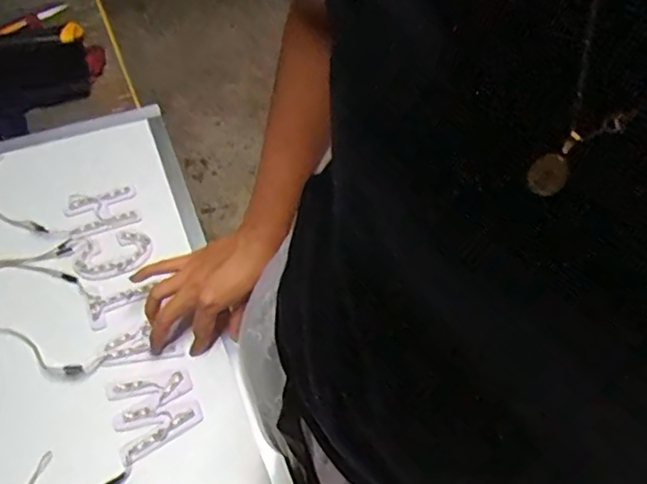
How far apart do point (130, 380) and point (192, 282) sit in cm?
12.2

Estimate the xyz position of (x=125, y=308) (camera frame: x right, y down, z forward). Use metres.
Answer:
(-0.213, 0.072, 0.614)

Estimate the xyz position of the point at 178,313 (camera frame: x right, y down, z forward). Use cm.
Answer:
(-14.1, 7.0, 55.4)

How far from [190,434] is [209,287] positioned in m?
0.151

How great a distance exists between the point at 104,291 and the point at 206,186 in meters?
1.062

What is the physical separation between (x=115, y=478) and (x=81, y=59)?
0.616m

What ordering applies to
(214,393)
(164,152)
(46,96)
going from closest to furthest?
(214,393)
(164,152)
(46,96)

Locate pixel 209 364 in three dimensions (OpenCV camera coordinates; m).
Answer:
(-0.117, 0.126, 0.588)

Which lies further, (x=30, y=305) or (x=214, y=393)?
(x=30, y=305)

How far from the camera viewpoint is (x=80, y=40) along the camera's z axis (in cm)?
82.9

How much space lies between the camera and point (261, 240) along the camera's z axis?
0.549 metres

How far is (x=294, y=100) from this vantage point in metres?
0.511

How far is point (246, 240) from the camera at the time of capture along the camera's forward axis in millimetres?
548

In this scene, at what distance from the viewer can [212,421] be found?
1.869 ft

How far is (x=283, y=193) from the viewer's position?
1.786 feet

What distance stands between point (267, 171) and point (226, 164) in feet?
3.851

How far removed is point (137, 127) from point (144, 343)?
11.81 inches

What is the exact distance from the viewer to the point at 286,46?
489 millimetres

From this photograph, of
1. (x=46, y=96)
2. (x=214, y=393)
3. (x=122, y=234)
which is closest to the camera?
(x=214, y=393)

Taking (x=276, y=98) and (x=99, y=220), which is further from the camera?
(x=99, y=220)

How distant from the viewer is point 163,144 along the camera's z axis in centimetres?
73.0

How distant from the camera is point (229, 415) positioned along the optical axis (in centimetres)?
57.7
